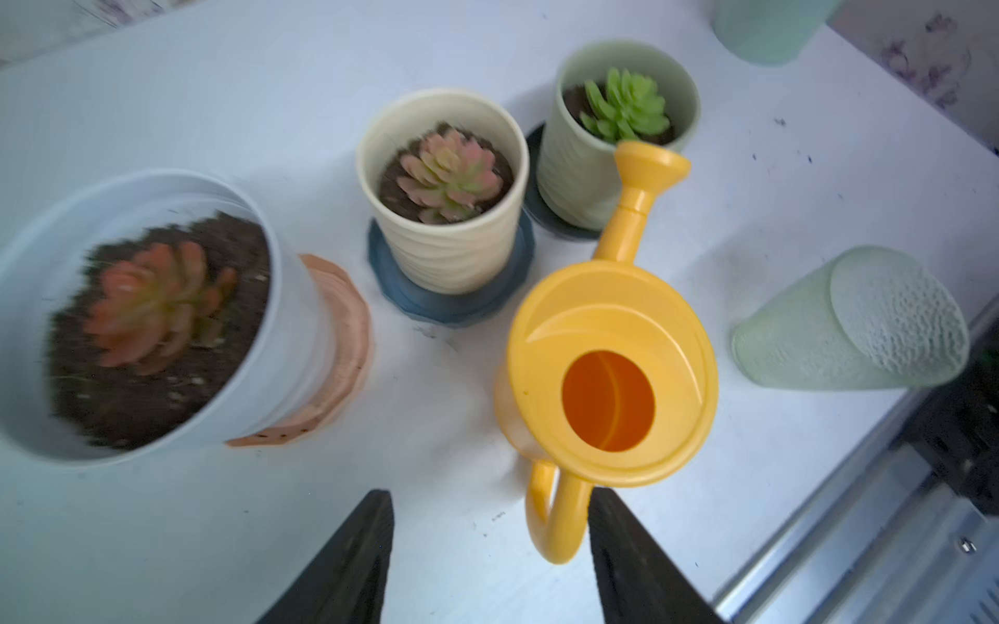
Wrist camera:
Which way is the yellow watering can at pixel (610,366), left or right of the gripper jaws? right
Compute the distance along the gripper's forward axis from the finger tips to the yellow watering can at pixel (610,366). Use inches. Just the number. 2.8
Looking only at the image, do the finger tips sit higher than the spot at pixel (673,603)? yes
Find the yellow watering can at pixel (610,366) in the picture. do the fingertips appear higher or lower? lower
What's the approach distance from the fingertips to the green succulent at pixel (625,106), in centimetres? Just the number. 21.2
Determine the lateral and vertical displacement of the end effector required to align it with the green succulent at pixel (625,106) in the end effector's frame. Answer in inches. right 3.6, up 3.7
